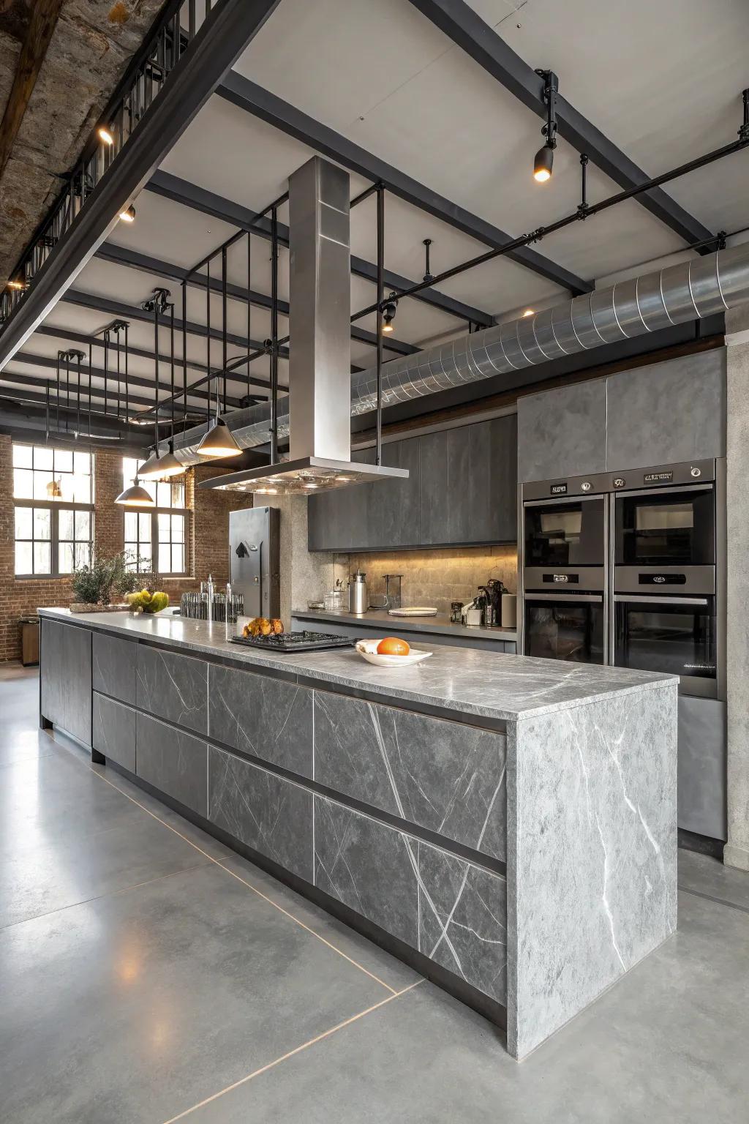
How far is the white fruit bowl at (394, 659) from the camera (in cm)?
275.8
